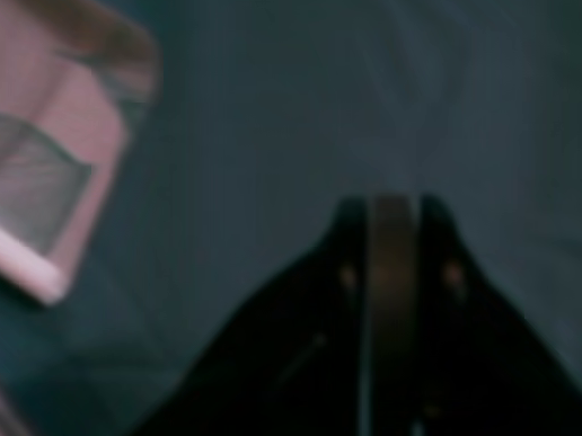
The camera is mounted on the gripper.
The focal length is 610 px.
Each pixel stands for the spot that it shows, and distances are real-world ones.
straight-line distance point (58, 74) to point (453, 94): 15 cm
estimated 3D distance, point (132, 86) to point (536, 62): 14 cm
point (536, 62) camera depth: 18 cm
